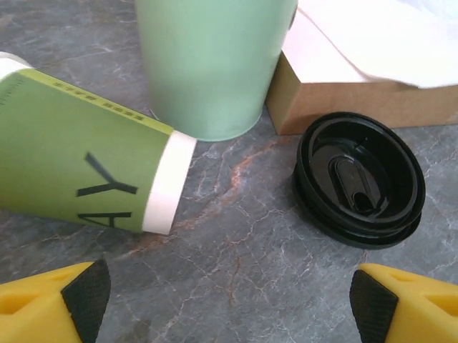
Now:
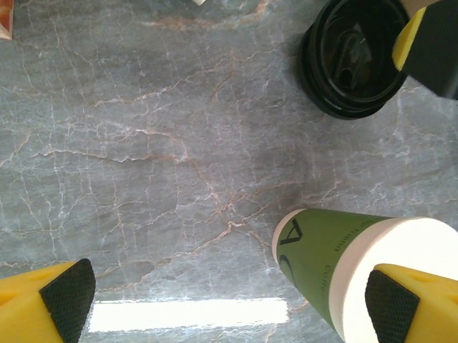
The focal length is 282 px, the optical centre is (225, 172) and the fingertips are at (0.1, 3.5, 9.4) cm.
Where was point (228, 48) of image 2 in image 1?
[222, 235]
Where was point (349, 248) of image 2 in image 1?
out of view
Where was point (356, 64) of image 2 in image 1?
[363, 184]
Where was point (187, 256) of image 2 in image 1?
out of view
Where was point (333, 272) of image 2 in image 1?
out of view
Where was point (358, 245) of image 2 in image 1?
out of view
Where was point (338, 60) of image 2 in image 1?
[341, 187]
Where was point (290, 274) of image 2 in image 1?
out of view
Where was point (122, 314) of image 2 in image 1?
out of view
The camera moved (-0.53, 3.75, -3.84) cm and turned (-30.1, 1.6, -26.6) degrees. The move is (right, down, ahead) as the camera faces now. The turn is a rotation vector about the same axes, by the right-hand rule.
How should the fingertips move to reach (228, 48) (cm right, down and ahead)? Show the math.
Same point in image 1: (222, 235)
Lens distortion: small
With the camera's turn undone = (222, 235) rotated by (30.1, -1.6, 26.6) degrees = (221, 78)
Disparity in y = 78 - 48 = 30 px
Pixels from centre = 78 - 172 = -94 px
Depth = (focal length × move down - pixels from centre × move ahead) / disparity = (282 × 3.75 - (-94) × (-3.84)) / 30 = (1057.5 - 360.96) / 30 = 696.54 / 30 = 23.2 cm
Right of the camera = (x - centre x) × depth / focal length = (228 - 225) × 23.2 / 282 = 0.2 cm
Down from the camera = (y - centre y) × depth / focal length = (48 - 172) × 23.2 / 282 = -10.2 cm
Offset = (right, down, depth) - fingertips = (0.2, -10.2, 23.2) - (0.1, 3.5, 9.4) = (0.1, -13.7, 13.8) cm
Is that point where the fingertips would close? no
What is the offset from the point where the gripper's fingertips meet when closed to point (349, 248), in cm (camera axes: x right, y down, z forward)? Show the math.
Same point in image 1: out of view, so can't triangulate
Depth ≈ 14.6 cm
Right of the camera = (x - centre x) × depth / focal length = (349 - 225) × 14.6 / 282 = 6.4 cm
Down from the camera = (y - centre y) × depth / focal length = (248 - 172) × 14.6 / 282 = 3.9 cm
Offset = (right, down, depth) - fingertips = (6.4, 3.9, 14.6) - (0.1, 3.5, 9.4) = (6.3, 0.4, 5.2) cm
Is that point where the fingertips would close? no
